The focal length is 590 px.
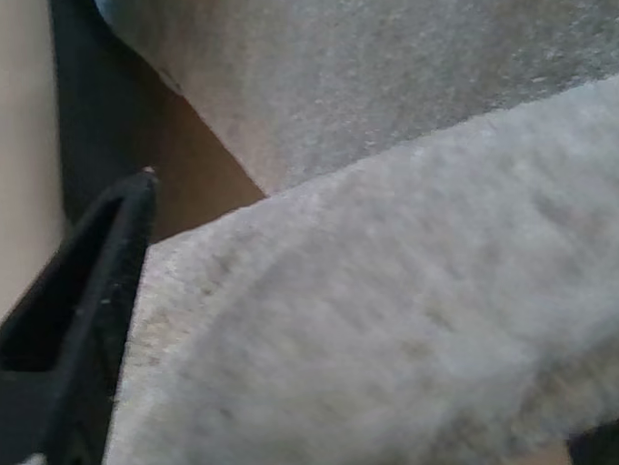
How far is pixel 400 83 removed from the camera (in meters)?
0.272

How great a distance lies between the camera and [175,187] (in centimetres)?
50.6

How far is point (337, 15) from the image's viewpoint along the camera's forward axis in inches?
11.37

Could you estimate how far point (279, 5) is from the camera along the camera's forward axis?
31.9 centimetres

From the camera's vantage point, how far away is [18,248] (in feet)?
1.036

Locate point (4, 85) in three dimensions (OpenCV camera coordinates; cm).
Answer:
(-13.3, -6.3, 24.5)

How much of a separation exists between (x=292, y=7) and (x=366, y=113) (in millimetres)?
75

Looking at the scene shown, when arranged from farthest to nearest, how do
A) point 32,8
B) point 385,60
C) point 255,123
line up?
point 255,123
point 385,60
point 32,8

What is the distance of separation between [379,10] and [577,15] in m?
0.091

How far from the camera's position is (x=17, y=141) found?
0.269 meters

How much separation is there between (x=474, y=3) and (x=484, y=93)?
0.118 feet

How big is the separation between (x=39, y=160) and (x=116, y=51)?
0.252m

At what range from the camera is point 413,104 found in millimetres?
270

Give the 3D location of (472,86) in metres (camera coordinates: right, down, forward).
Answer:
(0.067, -0.061, 0.246)

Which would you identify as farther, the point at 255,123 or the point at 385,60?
the point at 255,123

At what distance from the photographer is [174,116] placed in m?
0.469

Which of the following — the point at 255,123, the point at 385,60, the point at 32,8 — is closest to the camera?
the point at 32,8

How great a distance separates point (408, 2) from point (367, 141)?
0.070 metres

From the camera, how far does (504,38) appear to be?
23.0 centimetres

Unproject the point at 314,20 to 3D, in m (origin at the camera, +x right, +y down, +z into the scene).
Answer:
(0.002, -0.110, 0.302)

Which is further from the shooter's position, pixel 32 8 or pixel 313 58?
pixel 313 58

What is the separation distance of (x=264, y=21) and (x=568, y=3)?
17.4 cm
